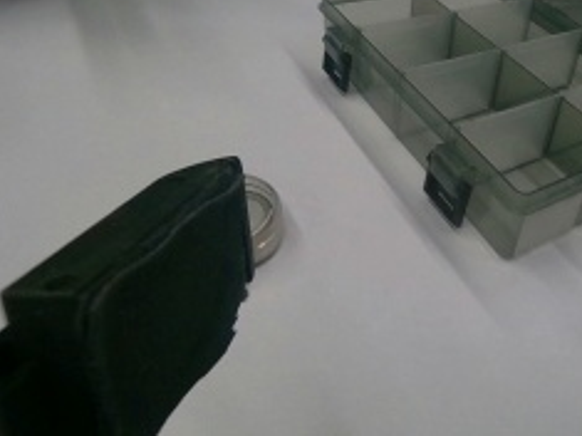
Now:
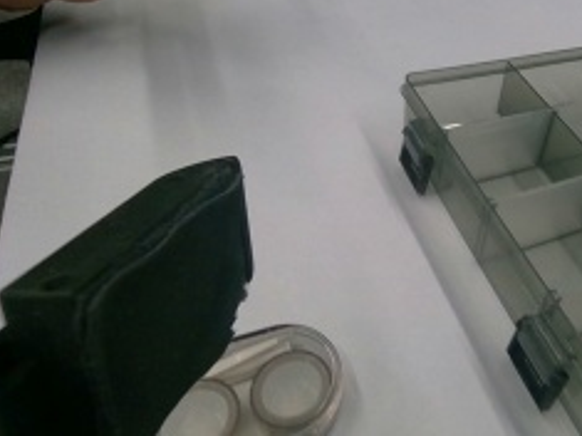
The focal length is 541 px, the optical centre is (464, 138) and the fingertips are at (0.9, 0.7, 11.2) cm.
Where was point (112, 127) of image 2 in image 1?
[47, 62]
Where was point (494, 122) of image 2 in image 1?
[403, 22]
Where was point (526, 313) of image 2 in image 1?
[432, 148]
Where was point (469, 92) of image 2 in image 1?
[382, 10]
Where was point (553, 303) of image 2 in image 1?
[455, 133]
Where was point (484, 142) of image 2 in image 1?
[397, 42]
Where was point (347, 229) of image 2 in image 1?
[279, 121]
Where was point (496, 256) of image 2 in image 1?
[412, 129]
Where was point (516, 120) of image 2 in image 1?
[422, 20]
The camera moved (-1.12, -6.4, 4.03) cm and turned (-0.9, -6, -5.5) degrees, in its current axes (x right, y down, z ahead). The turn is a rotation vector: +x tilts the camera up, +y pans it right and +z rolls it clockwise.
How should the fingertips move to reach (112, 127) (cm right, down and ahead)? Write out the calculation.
In image 1: (47, 62)
Lens distortion: small
With the camera's turn undone = (47, 62) rotated by (0.9, 6, 5.5) degrees = (139, 24)
Disparity in y = 24 - 127 = -103 px
Pixels from centre = 24 - 138 = -114 px
Depth = (focal length · move down - pixels from centre · move ahead) / disparity = (541 · (-6.4) - (-114) · 4.03) / (-103) = (-3462.4 - (-459.42)) / (-103) = -3002.98 / (-103) = 29.2 cm
Right of the camera ≈ -19.2 cm
Down from the camera ≈ -0.6 cm
Offset = (right, down, depth) - fingertips = (-19.2, -0.6, 29.2) - (0.9, 0.7, 11.2) = (-20.1, -1.3, 18.0) cm
Is that point where the fingertips would close? no
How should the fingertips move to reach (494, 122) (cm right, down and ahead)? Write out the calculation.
In image 1: (403, 22)
Lens distortion: small
With the camera's turn undone = (403, 22) rotated by (0.9, 6, 5.5) degrees = (471, 11)
Disparity in y = 11 - 122 = -111 px
Pixels from centre = 11 - 138 = -127 px
Depth = (focal length · move down - pixels from centre · move ahead) / disparity = (541 · (-6.4) - (-127) · 4.03) / (-111) = (-3462.4 - (-511.81)) / (-111) = -2950.59 / (-111) = 26.6 cm
Right of the camera = (x - centre x) · depth / focal length = (494 - 464) · 26.6 / 541 = 1.5 cm
Down from the camera = (y - centre y) · depth / focal length = (122 - 138) · 26.6 / 541 = -0.8 cm
Offset = (right, down, depth) - fingertips = (1.5, -0.8, 26.6) - (0.9, 0.7, 11.2) = (0.6, -1.5, 15.4) cm
Is that point where the fingertips would close? no
